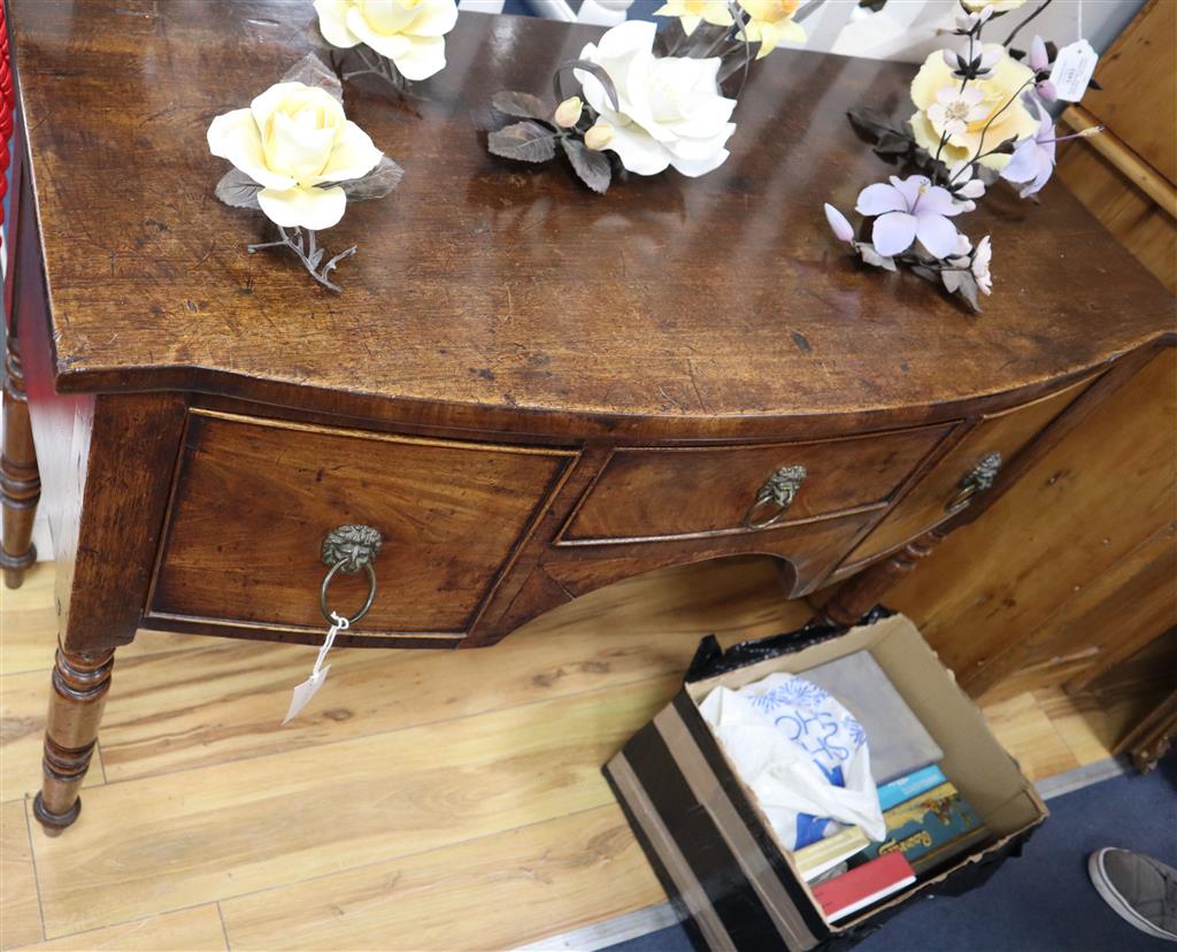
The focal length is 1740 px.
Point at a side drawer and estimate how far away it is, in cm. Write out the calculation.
Position in the image: (327, 489)
Opposite edges: (167, 531), (541, 509)
Size in the image = √((541 - 167)² + (531 - 509)²) = 375 px
Real size ≈ 32.5 cm
Depth = focal length · real size / size in the image = 1740 · 32.5 / 375 = 150.8 cm
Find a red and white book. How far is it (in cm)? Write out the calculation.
Position in the image: (864, 885)
Opposite edges: (821, 905), (910, 864)
Size in the image = √((910 - 821)² + (905 - 864)²) = 98 px
Real size ≈ 11.1 cm
Depth = focal length · real size / size in the image = 1740 · 11.1 / 98 = 197.1 cm
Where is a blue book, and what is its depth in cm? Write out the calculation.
Position in the image: (930, 829)
Opposite edges: (860, 854), (976, 814)
Size in the image = √((976 - 860)² + (854 - 814)²) = 123 px
Real size ≈ 14.8 cm
Depth = focal length · real size / size in the image = 1740 · 14.8 / 123 = 209.4 cm
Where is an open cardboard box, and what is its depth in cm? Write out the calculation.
Position in the image: (732, 823)
Opposite edges: (637, 835), (997, 743)
Size in the image = √((997 - 637)² + (835 - 743)²) = 372 px
Real size ≈ 42.7 cm
Depth = focal length · real size / size in the image = 1740 · 42.7 / 372 = 199.7 cm
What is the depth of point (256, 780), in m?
1.955
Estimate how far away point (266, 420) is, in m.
1.411
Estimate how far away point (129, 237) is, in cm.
139.8
